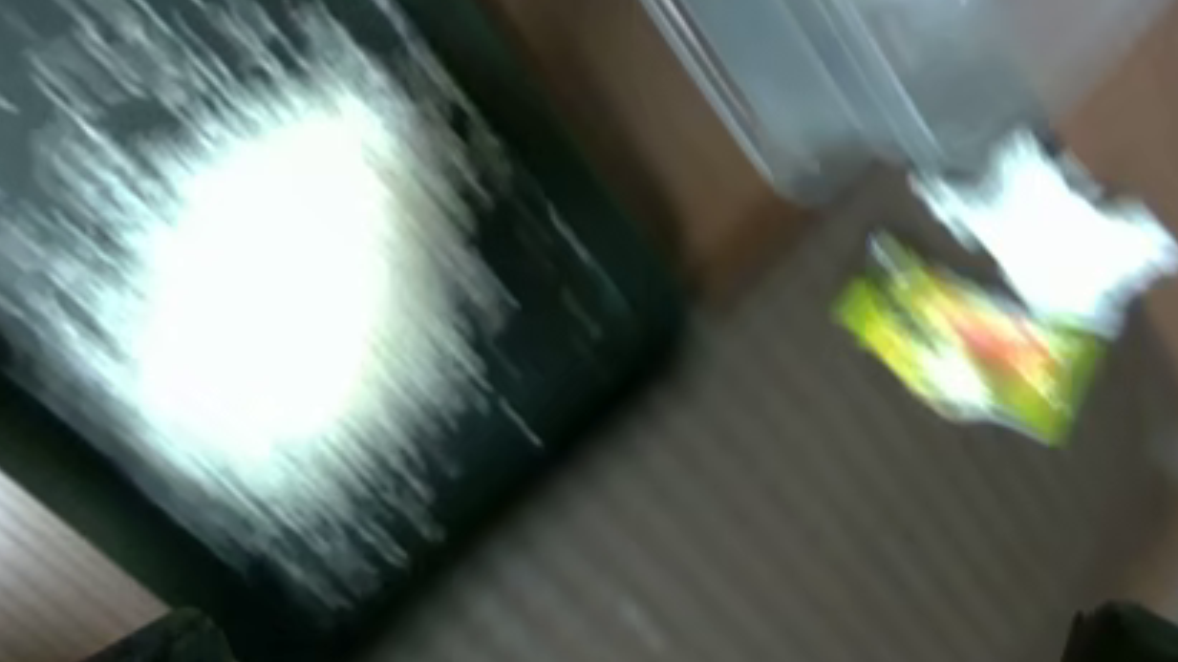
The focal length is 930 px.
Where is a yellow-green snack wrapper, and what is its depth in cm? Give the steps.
Location: (995, 365)
Edges: (934, 408), (988, 293)
Apparent size = √((988 − 934)² + (408 − 293)²) = 127 px
Actual size ≈ 5.9 cm
Distance from the camera = focal length × actual size ÷ apparent size = 930 × 5.9 ÷ 127 = 43.2 cm
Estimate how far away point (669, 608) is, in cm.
39.4
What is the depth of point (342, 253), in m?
0.312
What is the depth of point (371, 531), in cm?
33.2
